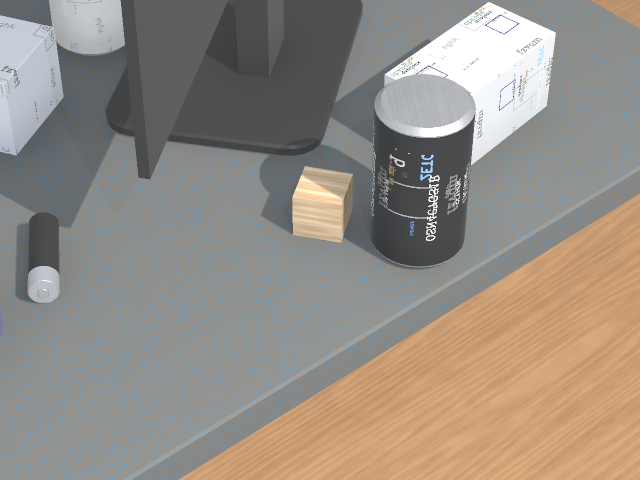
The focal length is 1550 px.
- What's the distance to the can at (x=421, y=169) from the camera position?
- 100.5 centimetres.
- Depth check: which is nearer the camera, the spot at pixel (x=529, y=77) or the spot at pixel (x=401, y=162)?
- The spot at pixel (x=401, y=162).
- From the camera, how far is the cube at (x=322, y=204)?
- 106.9 centimetres.
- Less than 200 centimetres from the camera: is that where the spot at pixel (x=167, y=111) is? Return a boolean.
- True
